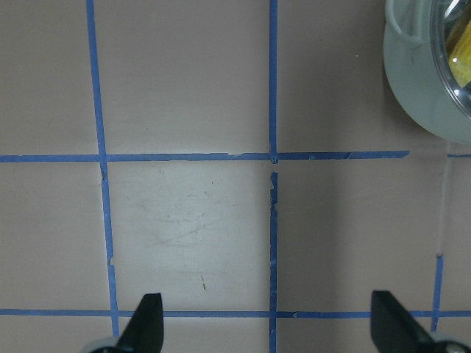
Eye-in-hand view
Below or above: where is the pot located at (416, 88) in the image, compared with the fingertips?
above
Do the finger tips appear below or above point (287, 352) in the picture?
above
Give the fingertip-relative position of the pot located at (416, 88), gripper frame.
right: 0.177 m, then up: 0.129 m, then forward: 0.221 m
